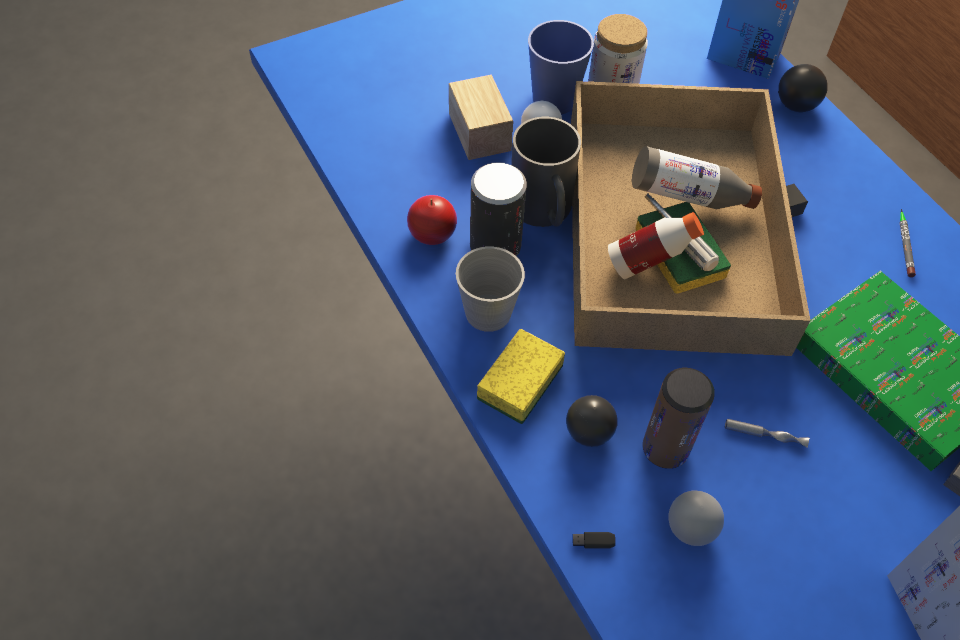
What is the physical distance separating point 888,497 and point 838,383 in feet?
0.473

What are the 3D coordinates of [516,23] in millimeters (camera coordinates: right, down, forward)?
(56, -457, 1501)

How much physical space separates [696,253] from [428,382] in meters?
1.023

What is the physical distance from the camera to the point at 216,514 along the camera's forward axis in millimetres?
1933

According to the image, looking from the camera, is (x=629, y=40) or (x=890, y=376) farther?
(x=629, y=40)

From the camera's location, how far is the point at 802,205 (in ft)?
4.180

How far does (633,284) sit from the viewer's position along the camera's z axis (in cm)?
121.8

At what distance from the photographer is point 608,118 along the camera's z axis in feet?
4.485

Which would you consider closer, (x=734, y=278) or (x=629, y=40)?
(x=734, y=278)

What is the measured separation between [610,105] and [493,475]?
0.905 metres

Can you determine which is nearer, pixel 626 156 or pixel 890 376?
pixel 890 376

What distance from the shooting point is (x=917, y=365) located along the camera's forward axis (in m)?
1.120

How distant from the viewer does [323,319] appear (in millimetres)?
2203

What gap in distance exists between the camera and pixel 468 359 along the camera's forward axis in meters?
1.154

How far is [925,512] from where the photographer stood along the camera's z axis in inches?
41.53

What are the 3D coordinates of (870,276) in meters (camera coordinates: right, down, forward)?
(0.495, -0.055, 1.236)

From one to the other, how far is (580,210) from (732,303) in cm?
22.1
